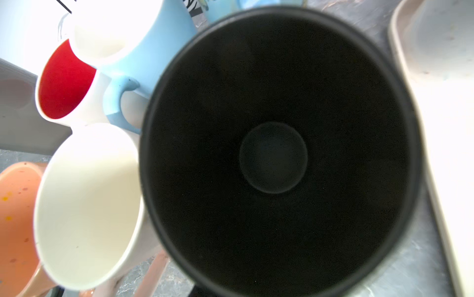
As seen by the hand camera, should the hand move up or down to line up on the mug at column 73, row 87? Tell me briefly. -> That's a move up.
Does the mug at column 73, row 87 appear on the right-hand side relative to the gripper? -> Nope.
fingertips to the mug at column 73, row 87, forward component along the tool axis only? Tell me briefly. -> Looks like 12.7 centimetres.
